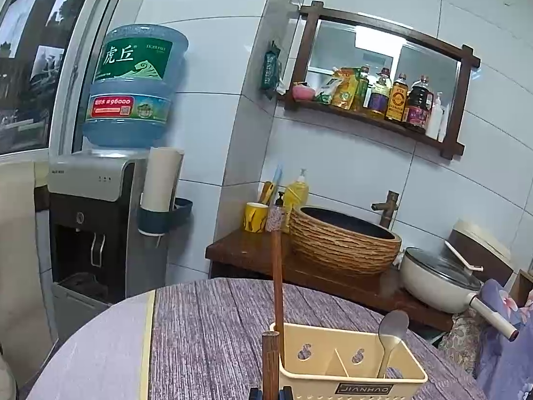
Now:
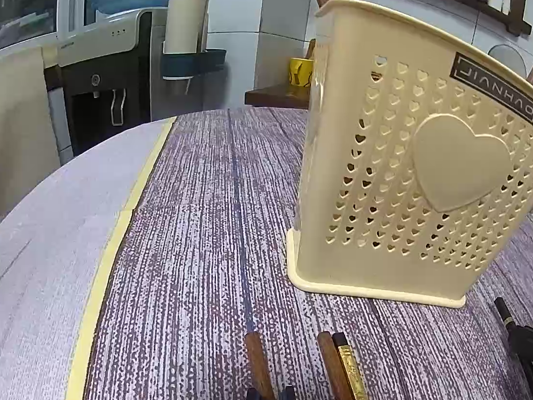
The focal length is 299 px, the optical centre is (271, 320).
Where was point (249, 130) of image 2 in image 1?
[214, 320]
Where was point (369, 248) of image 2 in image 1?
out of view
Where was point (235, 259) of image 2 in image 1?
out of view
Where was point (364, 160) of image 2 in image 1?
out of view
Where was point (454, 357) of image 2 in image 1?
out of view
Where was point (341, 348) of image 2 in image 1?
out of view
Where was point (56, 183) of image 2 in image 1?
[72, 361]
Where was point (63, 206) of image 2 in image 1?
[88, 392]
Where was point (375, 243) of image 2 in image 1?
out of view
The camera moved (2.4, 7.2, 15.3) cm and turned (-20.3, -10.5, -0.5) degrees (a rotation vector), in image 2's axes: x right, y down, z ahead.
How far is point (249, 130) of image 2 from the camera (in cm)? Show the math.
Match in image 1: (214, 320)
Lens distortion: too large to triangulate
Depth by eye ≈ 34.8 cm
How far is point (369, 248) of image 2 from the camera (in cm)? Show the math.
Match in image 1: out of view, so can't triangulate
Depth by eye ≈ 14.9 cm
